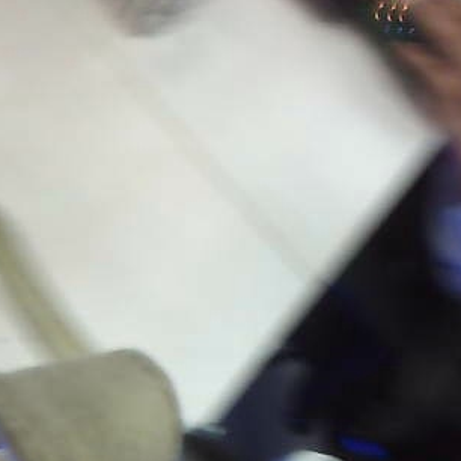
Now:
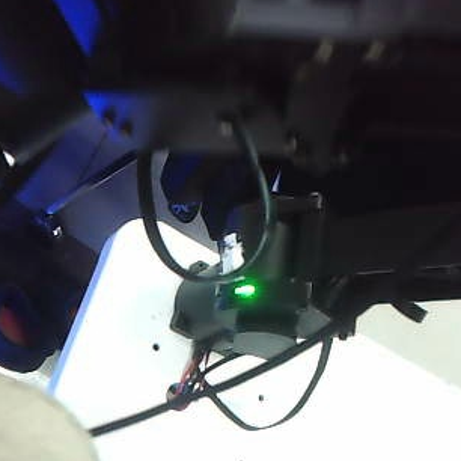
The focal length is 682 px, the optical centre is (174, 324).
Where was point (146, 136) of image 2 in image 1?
moved
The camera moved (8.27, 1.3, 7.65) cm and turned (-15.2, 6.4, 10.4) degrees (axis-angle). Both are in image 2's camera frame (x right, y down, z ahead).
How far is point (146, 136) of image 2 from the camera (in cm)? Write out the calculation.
Match in image 1: it moved, so can't triangulate
Depth by eye ≈ 19.9 cm
